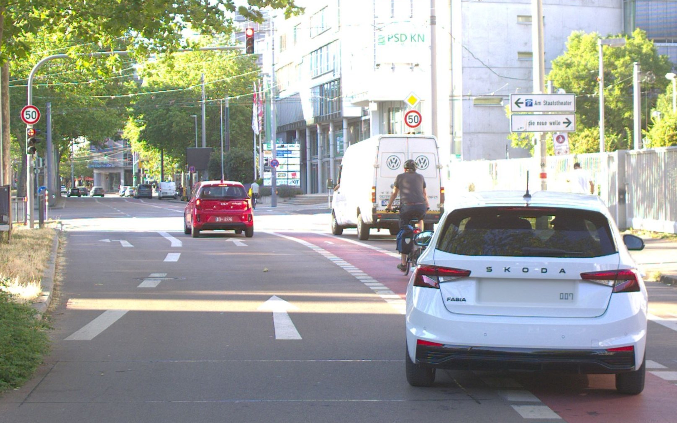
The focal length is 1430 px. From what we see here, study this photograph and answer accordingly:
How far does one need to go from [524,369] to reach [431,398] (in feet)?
3.15

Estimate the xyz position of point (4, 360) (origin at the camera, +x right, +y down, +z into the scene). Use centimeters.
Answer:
(-227, 101, 974)

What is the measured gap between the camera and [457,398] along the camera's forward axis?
10.00m

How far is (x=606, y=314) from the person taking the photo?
949 centimetres

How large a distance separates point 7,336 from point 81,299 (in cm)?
742

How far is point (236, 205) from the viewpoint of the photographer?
37.2 metres

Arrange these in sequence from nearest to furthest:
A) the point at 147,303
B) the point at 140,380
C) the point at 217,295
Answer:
the point at 140,380, the point at 147,303, the point at 217,295

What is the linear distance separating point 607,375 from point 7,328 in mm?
4215

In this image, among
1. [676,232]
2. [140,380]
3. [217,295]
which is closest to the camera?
[140,380]

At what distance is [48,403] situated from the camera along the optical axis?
9.62 meters

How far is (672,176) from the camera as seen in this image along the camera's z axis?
32449 mm

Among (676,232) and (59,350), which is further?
(676,232)

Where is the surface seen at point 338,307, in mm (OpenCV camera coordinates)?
(3, 1117, 16826)

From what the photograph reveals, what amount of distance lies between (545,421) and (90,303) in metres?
8.84

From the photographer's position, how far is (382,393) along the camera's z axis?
33.3ft

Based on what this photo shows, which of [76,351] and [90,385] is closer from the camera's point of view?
[90,385]

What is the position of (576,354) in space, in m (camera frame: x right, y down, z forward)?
(1.56, 0.93, 9.39)

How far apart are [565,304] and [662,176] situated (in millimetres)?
24624

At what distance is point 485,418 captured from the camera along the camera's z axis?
919cm

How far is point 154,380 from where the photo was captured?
10684 mm

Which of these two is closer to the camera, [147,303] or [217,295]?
[147,303]

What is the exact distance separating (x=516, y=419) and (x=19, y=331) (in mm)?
3645

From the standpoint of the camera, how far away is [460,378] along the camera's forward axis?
1021cm
